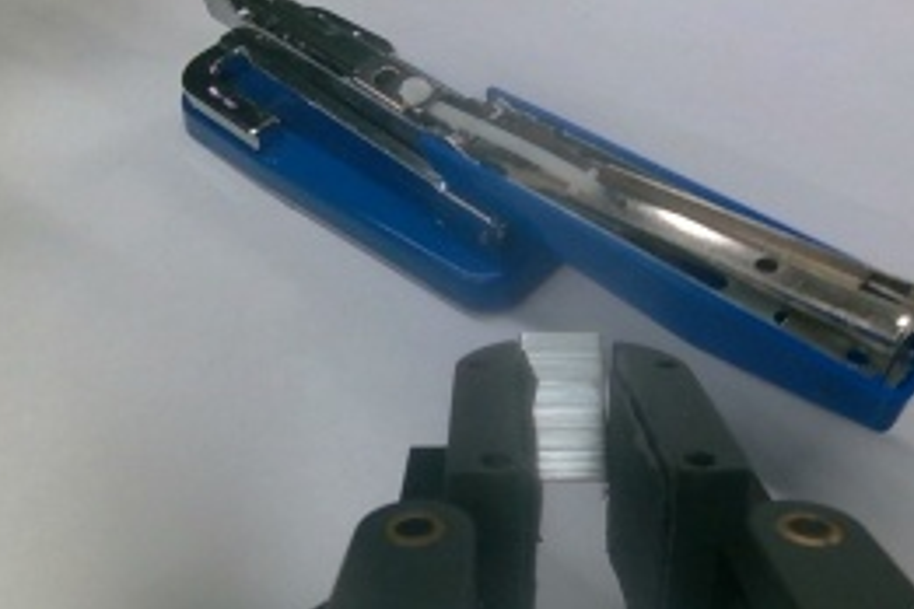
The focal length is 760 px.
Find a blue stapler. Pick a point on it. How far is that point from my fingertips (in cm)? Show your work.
Where the fingertips would meet: at (556, 404), depth ≈ 11.2 cm
Blue stapler: at (478, 190), depth ≈ 17.1 cm
Forward = object depth − fingertip depth = 17.1 − 11.2 = 5.9 cm
Right of the fingertips ≈ -1.3 cm
Down from the fingertips ≈ -4.4 cm
Total distance = √(forward² + right² + down²) = √(5.9² + (-1.3)² + (-4.4)²) = 7.5 cm
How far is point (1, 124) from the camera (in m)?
0.243
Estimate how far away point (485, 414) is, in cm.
8.7
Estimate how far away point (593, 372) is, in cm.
9.7
